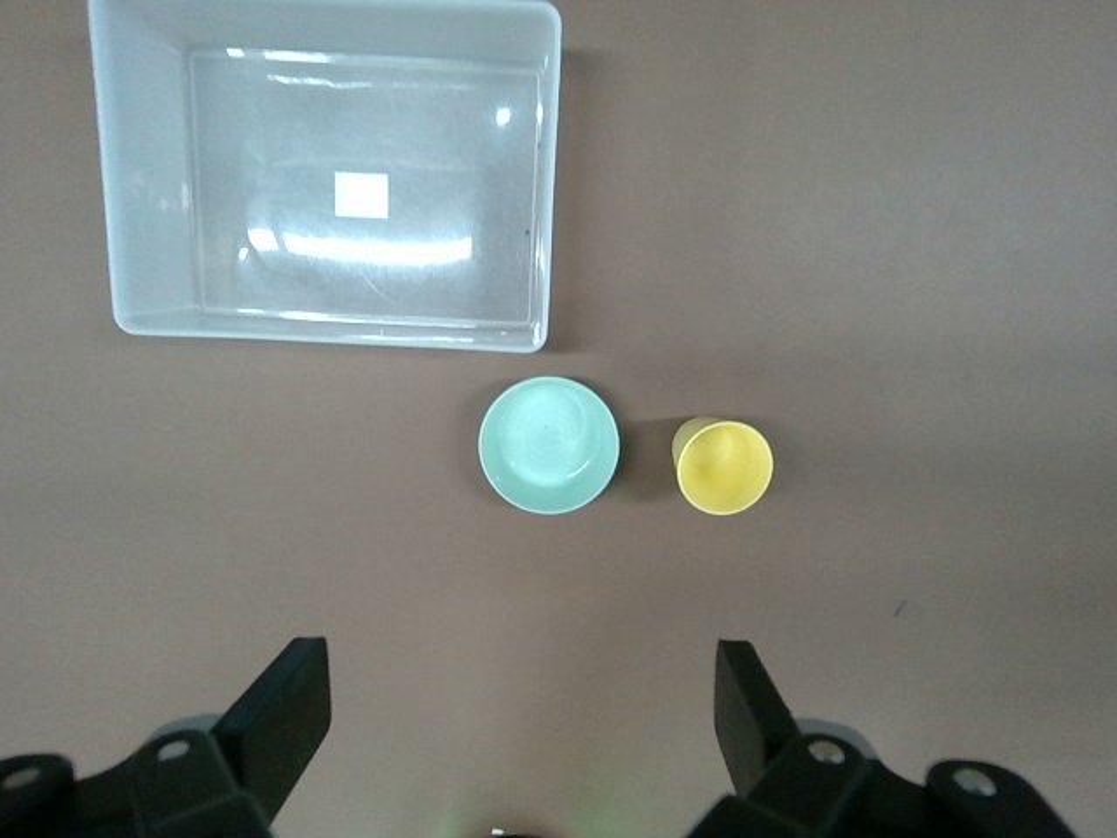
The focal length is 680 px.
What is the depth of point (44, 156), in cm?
56.3
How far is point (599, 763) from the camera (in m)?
0.687
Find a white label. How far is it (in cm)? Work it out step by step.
Pixel: (358, 191)
Edges: (335, 195), (388, 195)
Size in the image = 388 - 335 = 53 px
Physical size ≈ 4.5 cm
Depth = focal length × physical size / size in the image = 680 × 4.5 / 53 = 57.7 cm
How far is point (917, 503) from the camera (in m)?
0.638
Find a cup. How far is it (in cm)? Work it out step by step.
Pixel: (723, 458)
Edges: (722, 419), (722, 514)
Size in the image = 514 - 419 = 95 px
Physical size ≈ 7.7 cm
Depth = focal length × physical size / size in the image = 680 × 7.7 / 95 = 55.1 cm
